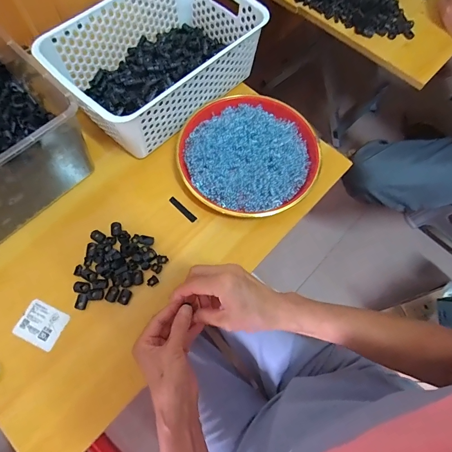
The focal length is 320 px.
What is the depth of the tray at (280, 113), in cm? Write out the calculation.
Endpoints: (175, 156), (321, 157)
True span ≈ 22.9 cm
Apparent span = √((321 − 175)² + (157 − 156)²) = 146 px
Distance from the camera = focal length × true span ÷ apparent span = 320 × 22.9 ÷ 146 = 50.2 cm
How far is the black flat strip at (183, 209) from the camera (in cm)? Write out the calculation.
Endpoints: (170, 198), (195, 221)
True span ≈ 5.2 cm
Apparent span = √((195 − 170)² + (221 − 198)²) = 34 px
Distance from the camera = focal length × true span ÷ apparent span = 320 × 5.2 ÷ 34 = 48.9 cm
